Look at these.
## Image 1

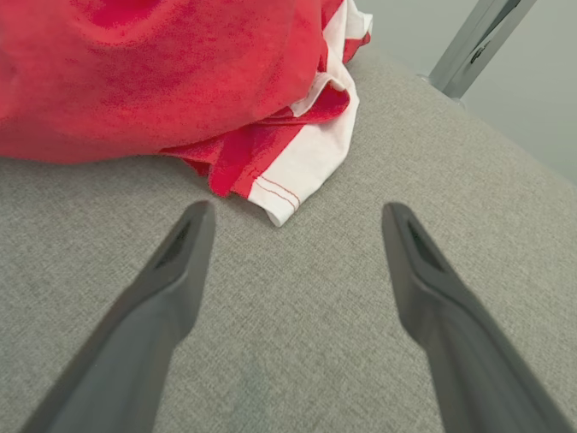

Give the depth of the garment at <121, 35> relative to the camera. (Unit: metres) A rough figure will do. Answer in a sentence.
The garment at <121, 35> has a depth from the camera of 0.13 m.
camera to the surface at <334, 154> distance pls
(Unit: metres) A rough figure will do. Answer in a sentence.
From the lens, the surface at <334, 154> is about 0.21 m away.
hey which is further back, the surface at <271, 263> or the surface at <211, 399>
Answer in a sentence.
Measured from the camera, the farther of the surface at <271, 263> and the surface at <211, 399> is the surface at <271, 263>.
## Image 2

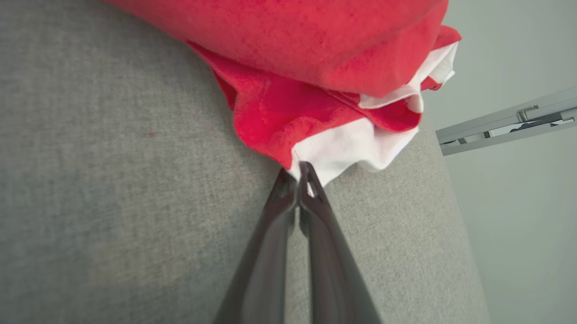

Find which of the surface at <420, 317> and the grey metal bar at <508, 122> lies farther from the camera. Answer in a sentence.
Of the surface at <420, 317> and the grey metal bar at <508, 122>, the one sitting further away is the grey metal bar at <508, 122>.
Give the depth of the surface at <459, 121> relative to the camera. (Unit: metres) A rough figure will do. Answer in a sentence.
The camera is separated from the surface at <459, 121> by 0.46 m.
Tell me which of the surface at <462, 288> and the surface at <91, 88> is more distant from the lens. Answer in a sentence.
Between the surface at <462, 288> and the surface at <91, 88>, the one lying at greater depth is the surface at <462, 288>.
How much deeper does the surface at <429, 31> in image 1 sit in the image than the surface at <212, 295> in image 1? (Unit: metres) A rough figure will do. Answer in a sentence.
Compared with the surface at <212, 295> in image 1, the surface at <429, 31> in image 1 is farther from the lens by 0.44 m.
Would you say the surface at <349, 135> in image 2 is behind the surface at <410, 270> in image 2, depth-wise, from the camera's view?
no
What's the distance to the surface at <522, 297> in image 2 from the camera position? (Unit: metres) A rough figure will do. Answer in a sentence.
Along the camera's viewing axis, the surface at <522, 297> in image 2 is 0.42 m out.
